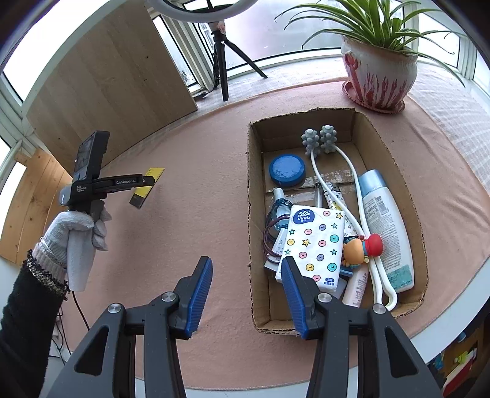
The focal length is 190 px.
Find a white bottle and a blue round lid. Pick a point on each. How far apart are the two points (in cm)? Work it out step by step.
White bottle: pixel (383, 217), depth ≈ 16.0 cm
Blue round lid: pixel (286, 169), depth ≈ 24.3 cm
Gap in the image plane ≈ 11.0 cm
Depth gap = 24.3 - 16.0 = 8.3 cm
Straight-line distance = √(gap in the image plane² + depth gap²) = √(11.0² + 8.3²) = 13.8 cm
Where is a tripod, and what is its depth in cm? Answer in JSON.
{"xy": [218, 58], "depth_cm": 34.3}
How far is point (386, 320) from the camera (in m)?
0.06
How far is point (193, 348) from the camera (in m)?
0.19
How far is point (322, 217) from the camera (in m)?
0.16
